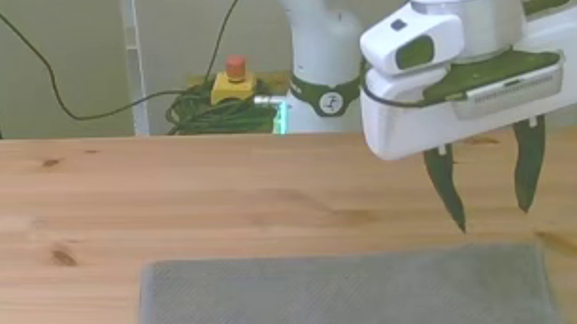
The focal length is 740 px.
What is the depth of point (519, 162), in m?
0.665
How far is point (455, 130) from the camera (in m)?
0.631
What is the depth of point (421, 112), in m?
0.620
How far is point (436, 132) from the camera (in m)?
0.630
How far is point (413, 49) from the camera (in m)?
0.580
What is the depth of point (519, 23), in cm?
57.9
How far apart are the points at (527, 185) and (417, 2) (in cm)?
20.7
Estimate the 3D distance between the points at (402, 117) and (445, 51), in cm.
6.7
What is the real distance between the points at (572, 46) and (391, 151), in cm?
16.9
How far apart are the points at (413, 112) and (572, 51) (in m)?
0.138
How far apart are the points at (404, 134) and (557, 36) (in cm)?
14.4
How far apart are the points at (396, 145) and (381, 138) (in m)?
0.017
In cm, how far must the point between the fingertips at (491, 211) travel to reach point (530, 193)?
3.9
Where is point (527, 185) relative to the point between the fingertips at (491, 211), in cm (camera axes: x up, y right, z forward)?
2.4, 2.5, -2.1
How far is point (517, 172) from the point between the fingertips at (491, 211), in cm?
4.4
